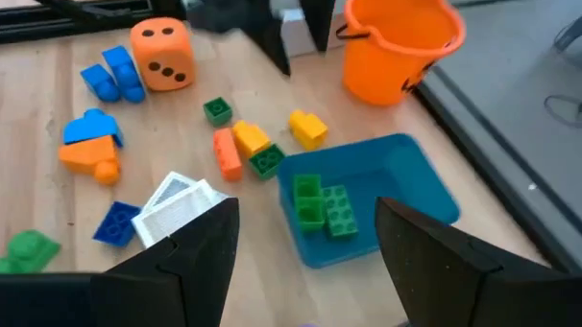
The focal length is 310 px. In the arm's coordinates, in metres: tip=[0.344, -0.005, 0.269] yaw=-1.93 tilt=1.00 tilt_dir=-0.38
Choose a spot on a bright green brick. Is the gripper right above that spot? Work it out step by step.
Bright green brick: pixel (265, 162)
Where the gripper would land: (277, 325)
Error right in the image ≈ -0.018 m
Error up in the image ≈ 0.189 m
Image right, in the arm's axes = (cos(yaw), sin(yaw)) = (cos(-1.93), sin(-1.93)) = (-0.352, -0.936)
Image up, in the arm's axes = (-sin(yaw), cos(yaw)) = (0.936, -0.352)
Move = error right × image right + error up × image up = -0.018 × (-0.352, -0.936) + 0.189 × (0.936, -0.352) = (0.183, -0.050) m
Goal = tip + move = (0.344, -0.005) + (0.183, -0.050) = (0.527, -0.055) m
Length of the move = √(0.183² + (-0.050)²) = 0.190 m
Lined up (within 0.02 m)? 0.190 ≥ 0.02, so no
